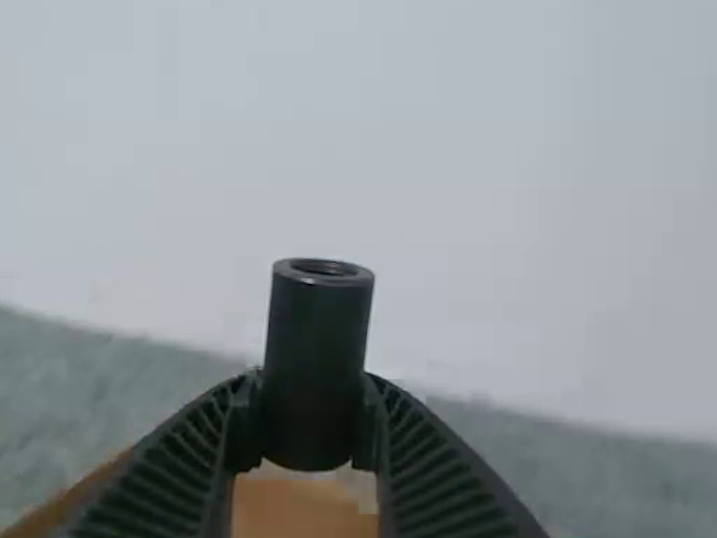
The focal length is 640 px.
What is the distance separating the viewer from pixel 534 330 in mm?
383

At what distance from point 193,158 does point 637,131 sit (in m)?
0.250

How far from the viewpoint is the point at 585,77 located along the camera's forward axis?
0.333m

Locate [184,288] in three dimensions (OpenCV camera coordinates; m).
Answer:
(-0.114, 0.013, 0.416)

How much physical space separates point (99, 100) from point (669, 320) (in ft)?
1.177

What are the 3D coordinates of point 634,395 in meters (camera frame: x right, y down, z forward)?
(0.161, 0.074, 0.384)

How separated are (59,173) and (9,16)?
0.098 meters

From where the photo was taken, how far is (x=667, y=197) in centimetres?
34.6

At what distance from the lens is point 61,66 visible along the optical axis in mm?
380

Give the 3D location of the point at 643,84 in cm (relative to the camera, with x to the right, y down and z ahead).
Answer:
(14.4, -9.4, 32.9)

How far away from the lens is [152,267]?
414 mm

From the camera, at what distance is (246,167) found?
1.250 ft

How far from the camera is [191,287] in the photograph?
414mm

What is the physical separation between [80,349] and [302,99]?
218mm

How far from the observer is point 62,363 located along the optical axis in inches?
15.54

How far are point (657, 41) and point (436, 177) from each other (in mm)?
127

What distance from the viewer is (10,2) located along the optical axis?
372 mm

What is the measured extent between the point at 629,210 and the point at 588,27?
99 millimetres
